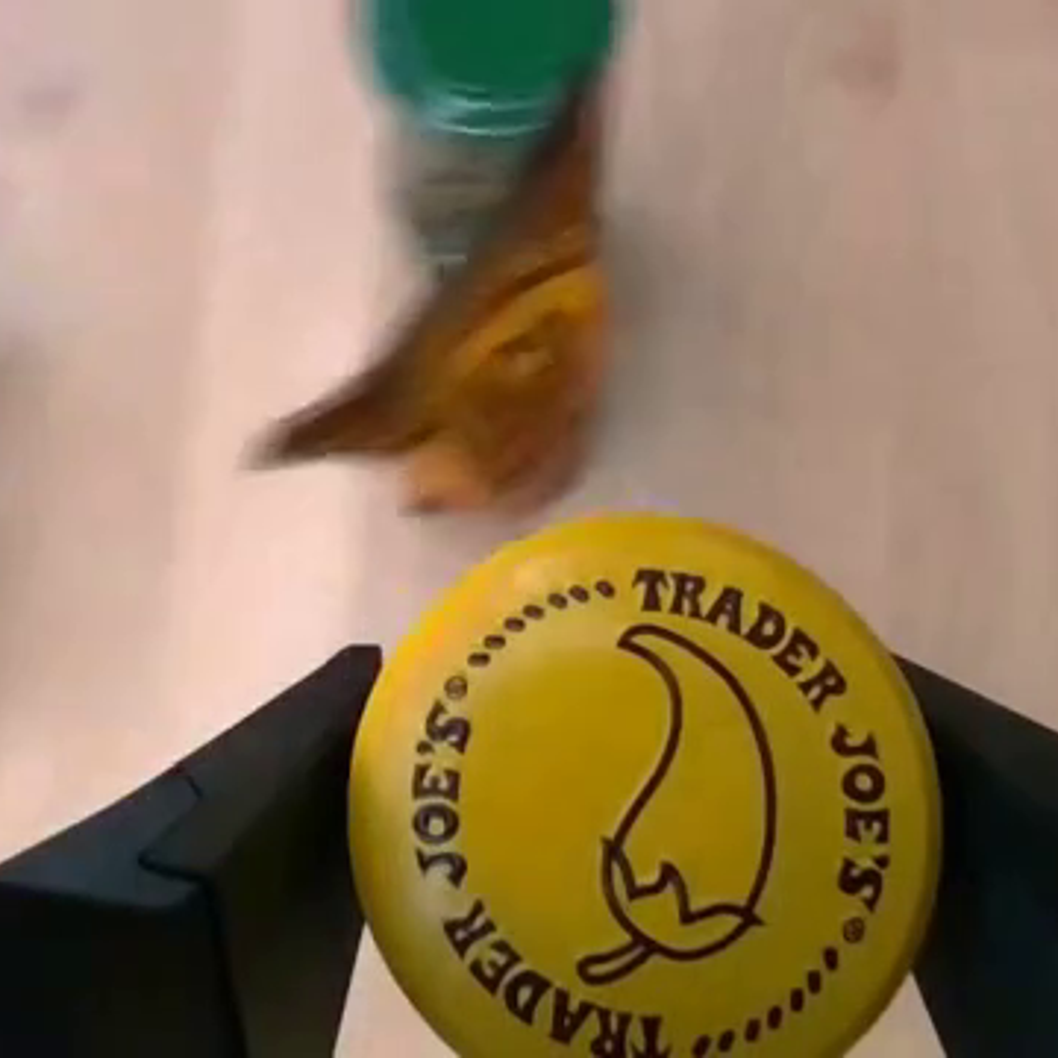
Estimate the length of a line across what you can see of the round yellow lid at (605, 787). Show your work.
Actual size ≈ 4.5 cm
Endpoints: (351, 787), (936, 787)
Size in the image = 936 − 351 = 585 px
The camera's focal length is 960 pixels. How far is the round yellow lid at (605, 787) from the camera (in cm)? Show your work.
Distance = focal length × actual size ÷ size in the image = 960 × 4.5 ÷ 585 = 7.4 cm
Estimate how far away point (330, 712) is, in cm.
8.6
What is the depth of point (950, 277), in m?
0.252
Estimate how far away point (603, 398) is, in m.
0.252
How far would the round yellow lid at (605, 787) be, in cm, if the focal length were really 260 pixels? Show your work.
Distance = focal length × actual size ÷ size in the image = 260 × 4.5 ÷ 585 = 2.0 cm
